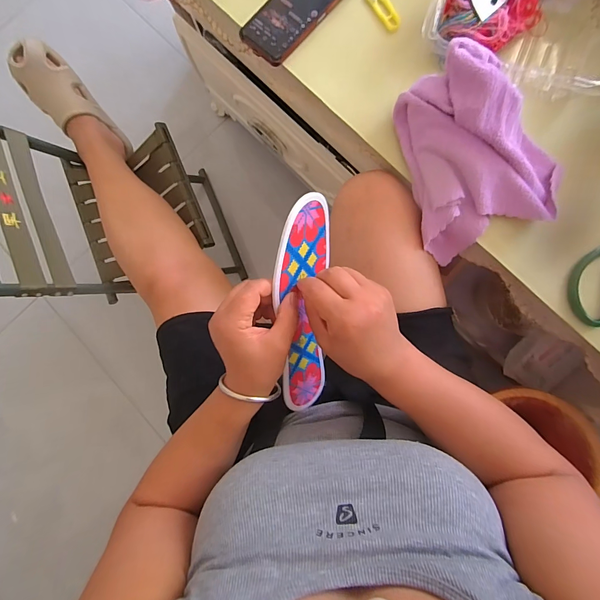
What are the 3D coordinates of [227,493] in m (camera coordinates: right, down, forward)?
(-0.063, 0.169, 0.293)

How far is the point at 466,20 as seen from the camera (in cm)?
41.6

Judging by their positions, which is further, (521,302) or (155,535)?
(521,302)

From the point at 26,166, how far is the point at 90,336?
4.023ft

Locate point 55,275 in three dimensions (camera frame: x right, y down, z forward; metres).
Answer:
(-0.417, -0.043, 0.573)

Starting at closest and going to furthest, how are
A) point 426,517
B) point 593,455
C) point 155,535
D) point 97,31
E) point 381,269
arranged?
point 426,517, point 155,535, point 381,269, point 593,455, point 97,31

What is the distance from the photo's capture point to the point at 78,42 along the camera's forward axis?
1.29m

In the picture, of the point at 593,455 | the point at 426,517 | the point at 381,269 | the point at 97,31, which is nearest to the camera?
the point at 426,517

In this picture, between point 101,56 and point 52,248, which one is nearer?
point 52,248

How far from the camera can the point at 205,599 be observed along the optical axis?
8.97 inches

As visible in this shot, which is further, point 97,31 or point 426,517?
point 97,31

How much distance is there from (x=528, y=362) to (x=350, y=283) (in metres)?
0.58

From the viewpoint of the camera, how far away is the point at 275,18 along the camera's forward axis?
0.46 meters

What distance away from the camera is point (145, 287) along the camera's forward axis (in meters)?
0.58

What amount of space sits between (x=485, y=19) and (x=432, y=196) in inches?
9.13

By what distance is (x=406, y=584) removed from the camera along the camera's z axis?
0.735ft

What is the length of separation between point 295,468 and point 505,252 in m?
0.35

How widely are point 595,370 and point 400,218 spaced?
0.32 metres

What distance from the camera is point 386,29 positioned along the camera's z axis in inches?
18.35

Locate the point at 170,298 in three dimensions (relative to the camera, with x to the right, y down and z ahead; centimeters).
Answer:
(-21.2, -0.2, 54.9)

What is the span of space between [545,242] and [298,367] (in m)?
0.34

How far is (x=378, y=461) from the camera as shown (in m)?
0.29

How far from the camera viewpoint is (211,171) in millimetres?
1081
